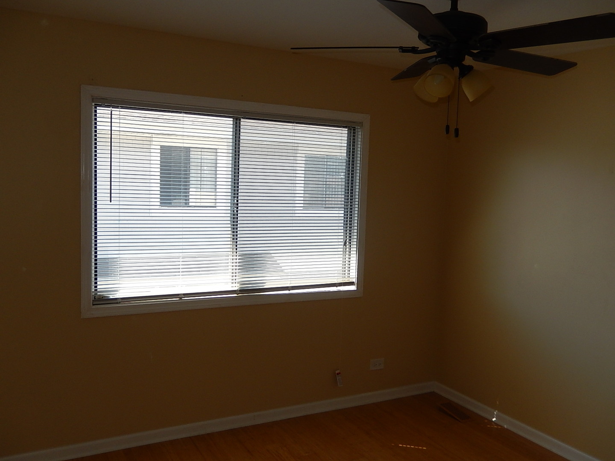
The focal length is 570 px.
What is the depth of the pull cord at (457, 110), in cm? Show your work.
Opposite edges: (458, 76), (456, 137)
Physical size ≈ 21.0 cm
Size in the image = √((458 - 456)² + (137 - 76)²) = 61 px
Depth = focal length · physical size / size in the image = 570 · 21.0 / 61 = 196.2 cm
